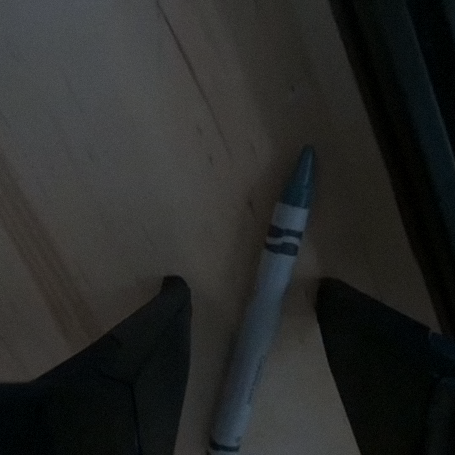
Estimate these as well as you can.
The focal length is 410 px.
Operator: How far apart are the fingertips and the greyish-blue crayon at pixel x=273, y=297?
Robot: Approx. 9 mm.
